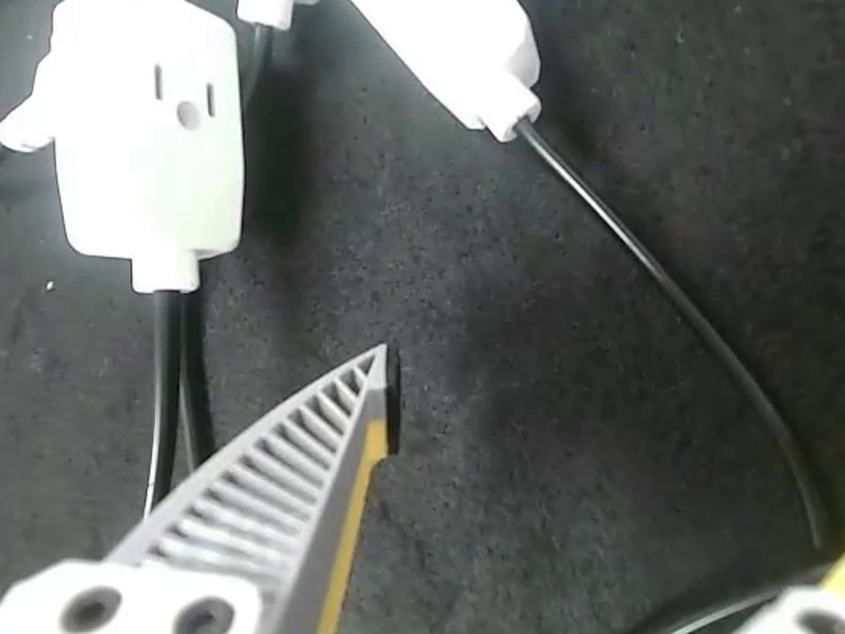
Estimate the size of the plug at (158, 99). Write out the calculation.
True size ~ 5.1 cm
Endpoints: (84, 252), (202, 11)
Apparent size = sqrt((202 - 84)**2 + (252 - 11)**2) = 268 px
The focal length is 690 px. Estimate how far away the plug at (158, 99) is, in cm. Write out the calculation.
Distance from the camera = focal length * true size / apparent size = 690 * 5.1 / 268 = 13.1 cm
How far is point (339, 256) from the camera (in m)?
0.15
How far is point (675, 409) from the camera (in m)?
0.13
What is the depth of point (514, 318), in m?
0.14
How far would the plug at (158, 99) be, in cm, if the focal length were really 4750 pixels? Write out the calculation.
Distance from the camera = focal length * true size / apparent size = 4750 * 5.1 / 268 = 90.4 cm
